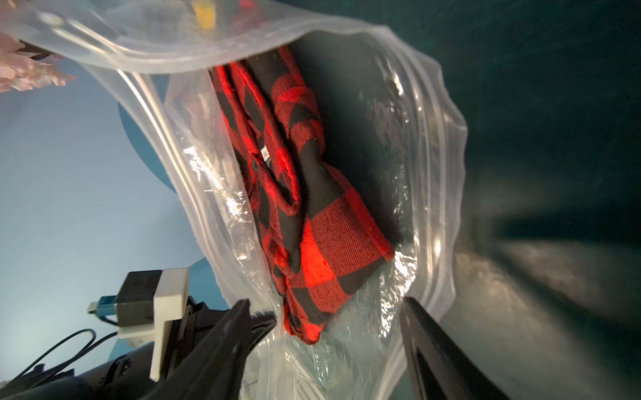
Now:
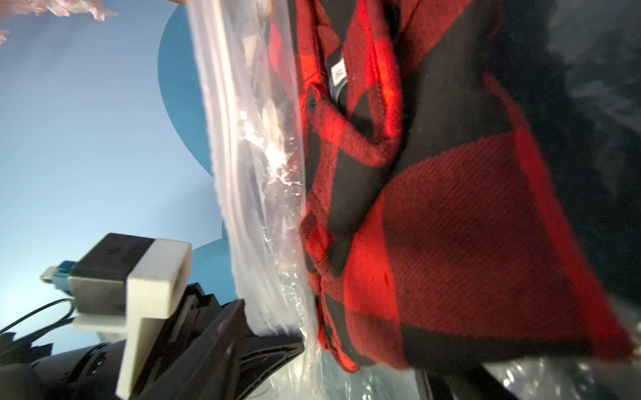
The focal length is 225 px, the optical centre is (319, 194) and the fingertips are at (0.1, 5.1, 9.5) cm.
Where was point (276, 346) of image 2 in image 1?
[257, 324]
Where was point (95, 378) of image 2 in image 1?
[126, 376]
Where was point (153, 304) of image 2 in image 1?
[172, 310]
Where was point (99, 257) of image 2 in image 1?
[130, 288]
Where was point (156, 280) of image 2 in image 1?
[172, 295]
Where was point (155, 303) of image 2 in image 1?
[173, 309]
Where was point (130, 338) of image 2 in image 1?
[157, 337]
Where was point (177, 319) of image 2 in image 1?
[181, 323]
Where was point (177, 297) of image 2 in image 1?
[184, 304]
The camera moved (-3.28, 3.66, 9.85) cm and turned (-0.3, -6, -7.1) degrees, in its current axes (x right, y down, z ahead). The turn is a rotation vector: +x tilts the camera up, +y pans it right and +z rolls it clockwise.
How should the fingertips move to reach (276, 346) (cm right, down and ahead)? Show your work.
Match in image 1: (257, 324)
Lens distortion: small, but non-square pixels can throw off triangulation
Depth by eye ≈ 16.7 cm
Right of the camera ≈ -3.2 cm
Down from the camera ≈ 10.6 cm
From the fingertips = (right, down, depth) − fingertips = (-3.2, 10.6, 16.7) − (0.1, 5.1, 9.5) = (-3.3, 5.5, 7.2) cm
Between the fingers? no
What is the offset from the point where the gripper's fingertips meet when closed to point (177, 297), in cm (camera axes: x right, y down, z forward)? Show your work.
Match in image 1: (184, 304)
Lens distortion: small, but non-square pixels can throw off triangulation
Depth by eye ≈ 13.0 cm
Right of the camera ≈ -8.2 cm
Down from the camera ≈ 5.6 cm
From the fingertips = (right, down, depth) − fingertips = (-8.2, 5.6, 13.0) − (0.1, 5.1, 9.5) = (-8.3, 0.5, 3.5) cm
Between the fingers? no
